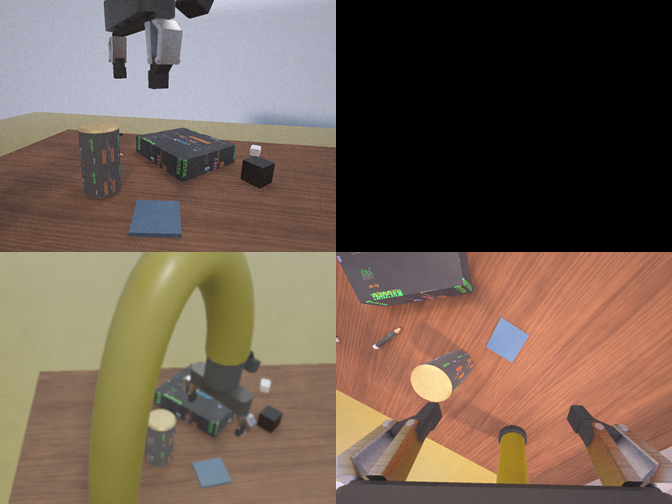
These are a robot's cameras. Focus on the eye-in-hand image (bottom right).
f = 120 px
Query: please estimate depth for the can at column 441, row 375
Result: 17.7 cm
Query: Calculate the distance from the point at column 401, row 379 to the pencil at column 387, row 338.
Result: 11.1 cm
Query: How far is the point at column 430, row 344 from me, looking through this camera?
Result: 28.3 cm
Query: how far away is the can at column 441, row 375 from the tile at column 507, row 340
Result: 15.2 cm
